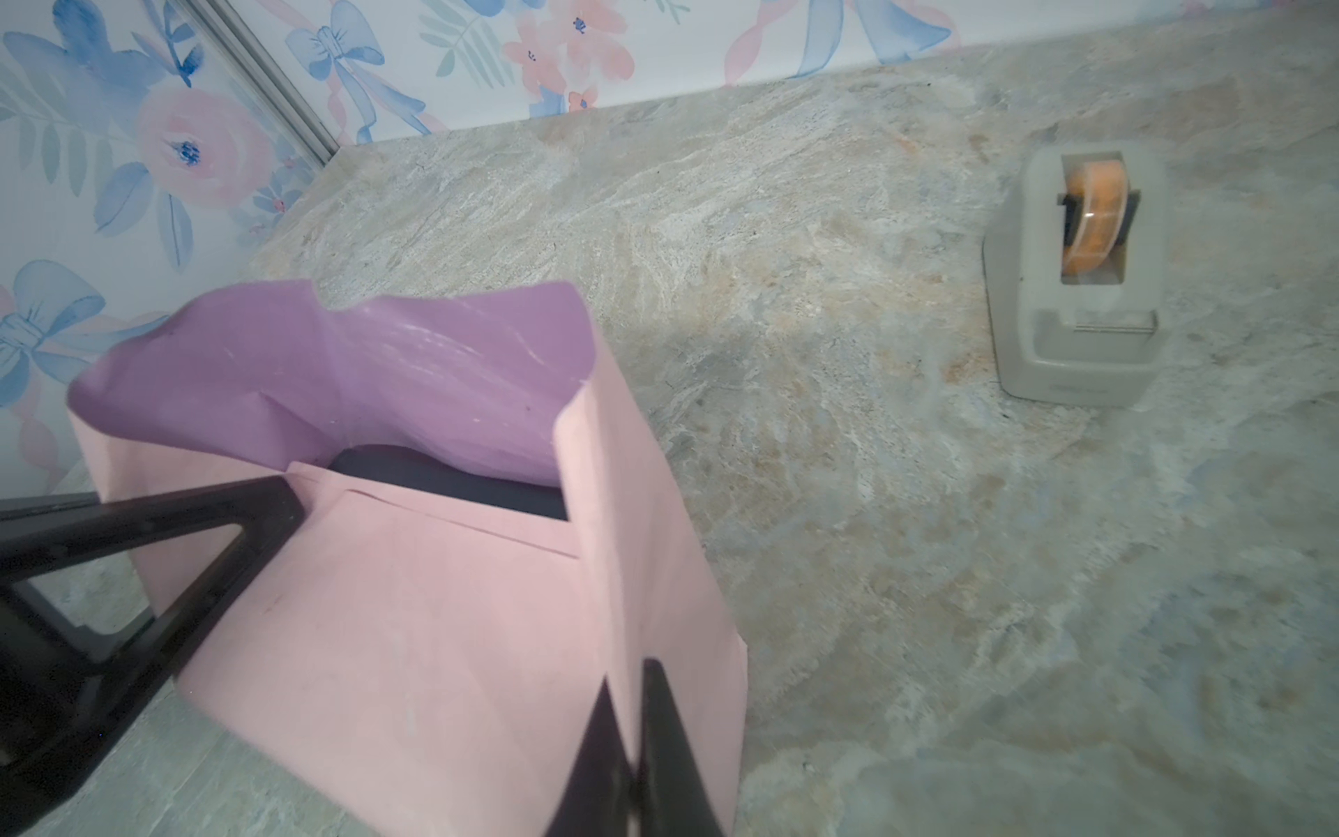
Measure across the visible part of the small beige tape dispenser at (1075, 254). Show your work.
Real size ≈ 12.2 cm
Edge pixels: (1075, 145), (1075, 404)
Size in the image = 404 − 145 = 259 px
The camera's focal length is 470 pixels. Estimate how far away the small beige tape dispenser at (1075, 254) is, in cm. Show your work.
Distance = focal length × real size / size in the image = 470 × 12.2 / 259 = 22.1 cm
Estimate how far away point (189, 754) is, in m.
0.27
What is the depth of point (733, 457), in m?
0.26
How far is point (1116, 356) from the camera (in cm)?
19.9
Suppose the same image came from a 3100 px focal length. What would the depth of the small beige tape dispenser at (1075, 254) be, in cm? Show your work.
Distance = focal length × real size / size in the image = 3100 × 12.2 / 259 = 146.0 cm
